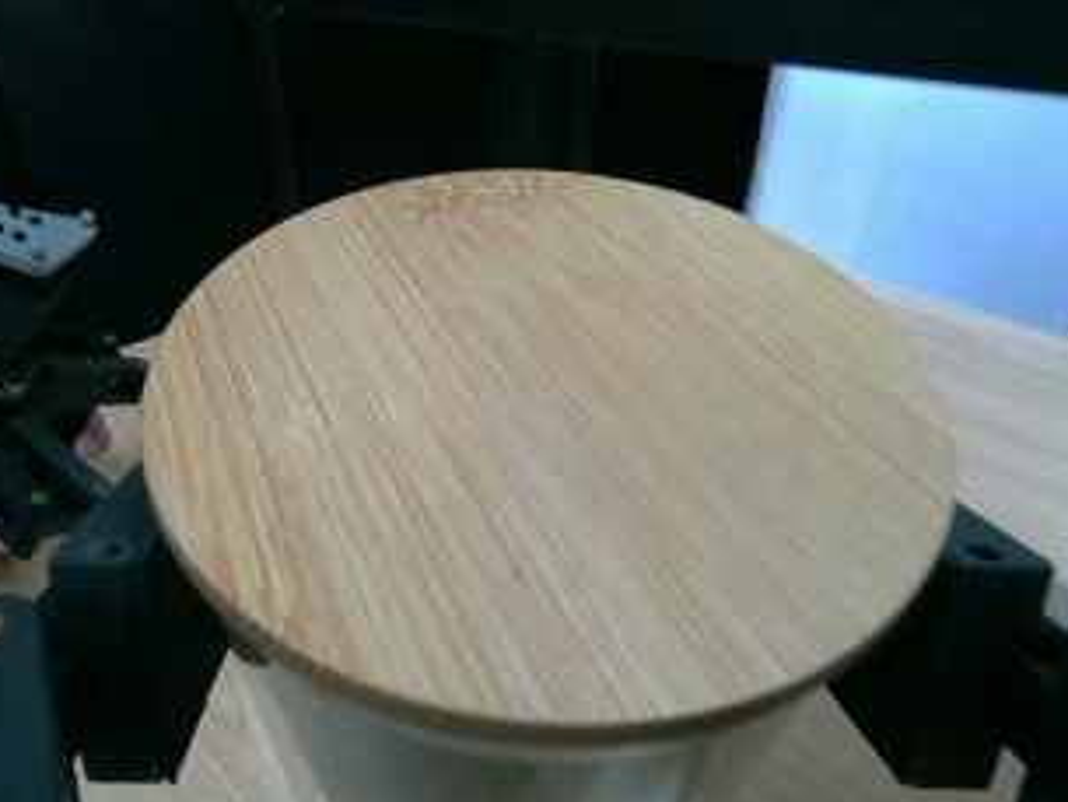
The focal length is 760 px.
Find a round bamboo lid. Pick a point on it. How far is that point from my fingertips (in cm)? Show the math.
Where the fingertips would meet: at (495, 463), depth ≈ 11.2 cm
Round bamboo lid: at (548, 446), depth ≈ 6.8 cm
Ahead = object depth - fingertip depth = 6.8 - 11.2 = -4.4 cm
Right of the fingertips ≈ 0.1 cm
Down from the fingertips ≈ -0.4 cm
Straight-line distance = √(ahead² + right² + down²) = √((-4.4)² + 0.1² + (-0.4)²) = 4.4 cm
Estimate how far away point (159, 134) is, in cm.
115.5
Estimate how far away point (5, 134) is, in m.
1.024
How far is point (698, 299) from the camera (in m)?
0.084
